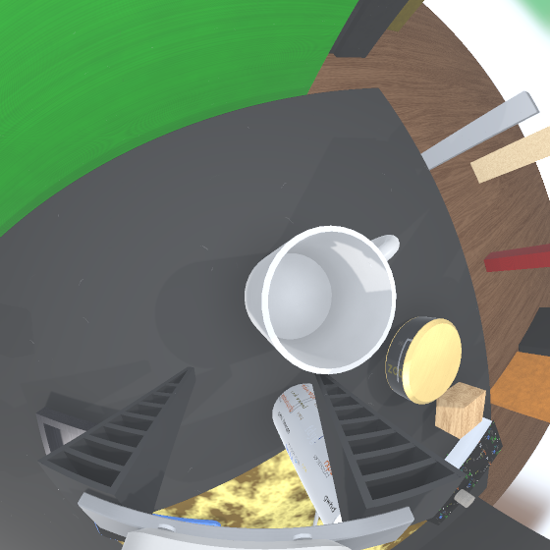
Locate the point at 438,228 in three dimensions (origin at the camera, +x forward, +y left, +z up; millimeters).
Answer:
(245, -186, 53)

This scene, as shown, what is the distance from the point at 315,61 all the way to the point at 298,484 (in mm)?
558

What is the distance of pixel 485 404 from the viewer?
0.26 metres

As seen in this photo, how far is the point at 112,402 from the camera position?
167 mm

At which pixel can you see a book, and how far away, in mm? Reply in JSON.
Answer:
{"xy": [470, 461], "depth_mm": 212}

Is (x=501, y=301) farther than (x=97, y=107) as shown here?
Yes

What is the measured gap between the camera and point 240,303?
0.20 metres

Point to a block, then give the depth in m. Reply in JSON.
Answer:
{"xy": [460, 409], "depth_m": 0.197}

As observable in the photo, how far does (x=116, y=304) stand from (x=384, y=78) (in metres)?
2.14

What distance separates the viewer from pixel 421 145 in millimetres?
1387

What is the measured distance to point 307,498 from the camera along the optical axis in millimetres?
196

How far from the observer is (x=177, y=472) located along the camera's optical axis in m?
0.17

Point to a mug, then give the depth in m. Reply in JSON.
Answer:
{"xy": [325, 298], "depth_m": 0.206}

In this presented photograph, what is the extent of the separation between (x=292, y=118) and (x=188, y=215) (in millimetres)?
137

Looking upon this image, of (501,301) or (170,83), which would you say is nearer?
(170,83)

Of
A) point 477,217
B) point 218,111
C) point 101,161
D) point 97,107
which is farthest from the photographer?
point 477,217

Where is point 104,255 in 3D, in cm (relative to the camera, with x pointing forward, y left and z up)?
(17.4, 13.8, 1.5)

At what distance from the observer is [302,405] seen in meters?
0.16

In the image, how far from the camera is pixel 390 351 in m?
0.21

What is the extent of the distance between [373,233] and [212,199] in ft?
0.48

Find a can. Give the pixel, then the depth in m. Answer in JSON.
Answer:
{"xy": [423, 358], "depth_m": 0.190}
